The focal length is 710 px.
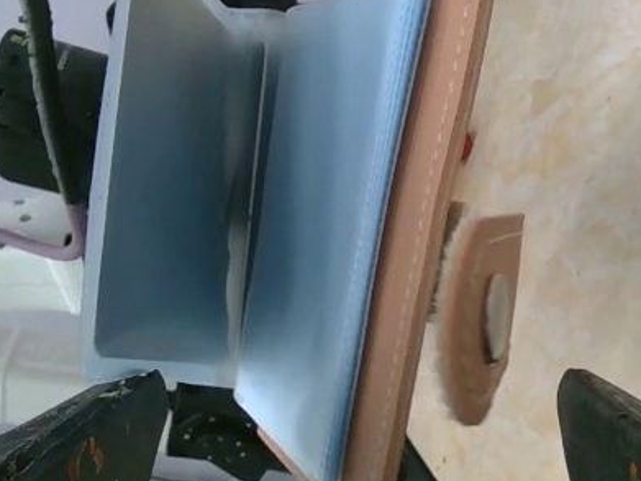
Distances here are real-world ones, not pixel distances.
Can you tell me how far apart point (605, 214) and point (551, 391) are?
93 mm

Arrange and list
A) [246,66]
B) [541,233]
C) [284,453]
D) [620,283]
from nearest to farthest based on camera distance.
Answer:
[284,453], [246,66], [620,283], [541,233]

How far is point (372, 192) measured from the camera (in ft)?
0.42

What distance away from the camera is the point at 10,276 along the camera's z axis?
15.46 inches

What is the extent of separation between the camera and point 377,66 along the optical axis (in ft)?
0.43

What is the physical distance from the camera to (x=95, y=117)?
33.5 centimetres

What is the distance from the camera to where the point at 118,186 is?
143mm

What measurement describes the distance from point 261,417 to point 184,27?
88 millimetres

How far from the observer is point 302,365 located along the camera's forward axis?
0.480 feet

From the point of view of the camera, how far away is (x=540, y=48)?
46.1 centimetres

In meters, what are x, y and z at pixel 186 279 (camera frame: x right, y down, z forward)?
(-0.030, 0.009, 0.164)

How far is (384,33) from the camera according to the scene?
129 millimetres

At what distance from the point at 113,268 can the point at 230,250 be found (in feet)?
0.14

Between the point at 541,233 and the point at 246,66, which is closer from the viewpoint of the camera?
the point at 246,66

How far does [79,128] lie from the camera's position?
1.101 ft

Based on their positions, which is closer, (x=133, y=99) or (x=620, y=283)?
(x=133, y=99)

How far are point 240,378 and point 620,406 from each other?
0.311 feet

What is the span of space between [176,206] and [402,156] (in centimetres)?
5.7

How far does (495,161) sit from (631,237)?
16.2 cm

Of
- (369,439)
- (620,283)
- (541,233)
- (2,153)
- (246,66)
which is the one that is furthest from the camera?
(541,233)

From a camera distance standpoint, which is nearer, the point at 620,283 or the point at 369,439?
the point at 369,439

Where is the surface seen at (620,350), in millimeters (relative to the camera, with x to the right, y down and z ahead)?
(136, 50, 309)

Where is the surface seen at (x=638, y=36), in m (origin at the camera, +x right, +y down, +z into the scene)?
(0.166, -0.106, 0.363)
